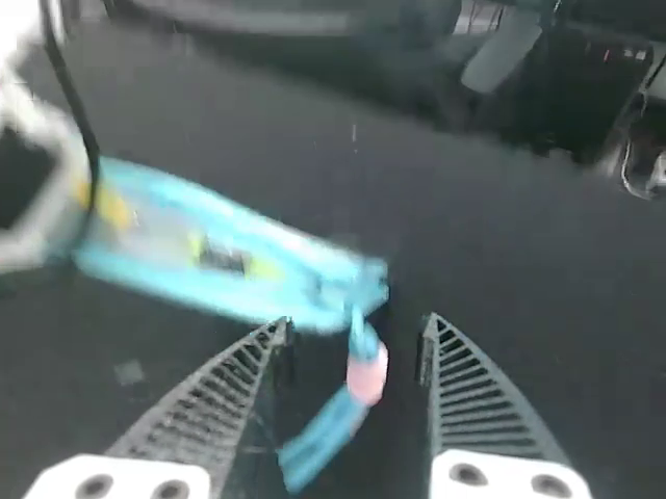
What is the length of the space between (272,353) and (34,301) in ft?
0.952

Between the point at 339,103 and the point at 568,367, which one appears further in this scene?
the point at 339,103

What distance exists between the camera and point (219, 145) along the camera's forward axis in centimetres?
43.0

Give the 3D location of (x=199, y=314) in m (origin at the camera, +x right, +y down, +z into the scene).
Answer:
(-0.088, 0.047, 0.322)

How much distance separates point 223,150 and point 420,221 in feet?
0.624

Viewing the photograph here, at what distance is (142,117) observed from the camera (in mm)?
460

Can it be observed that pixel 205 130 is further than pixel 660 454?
Yes

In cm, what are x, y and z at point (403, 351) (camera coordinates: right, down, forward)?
(4.8, 6.8, 30.1)

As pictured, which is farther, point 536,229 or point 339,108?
point 339,108

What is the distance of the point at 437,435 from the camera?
86mm

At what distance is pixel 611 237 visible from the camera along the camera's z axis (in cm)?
35.0

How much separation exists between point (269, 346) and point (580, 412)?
0.777 ft

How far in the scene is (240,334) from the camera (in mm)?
312

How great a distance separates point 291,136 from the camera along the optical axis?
435 millimetres

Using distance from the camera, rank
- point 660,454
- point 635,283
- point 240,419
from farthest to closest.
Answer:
point 635,283
point 660,454
point 240,419

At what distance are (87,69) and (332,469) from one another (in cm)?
48.6

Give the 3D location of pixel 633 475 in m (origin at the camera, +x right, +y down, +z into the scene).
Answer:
(0.166, 0.125, 0.254)

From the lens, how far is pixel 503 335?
1.002 ft

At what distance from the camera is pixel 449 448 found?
0.082 meters

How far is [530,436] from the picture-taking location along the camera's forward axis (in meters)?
0.084

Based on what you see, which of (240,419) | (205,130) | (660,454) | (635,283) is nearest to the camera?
(240,419)

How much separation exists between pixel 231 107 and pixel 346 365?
0.291 m

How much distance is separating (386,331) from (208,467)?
0.239 m
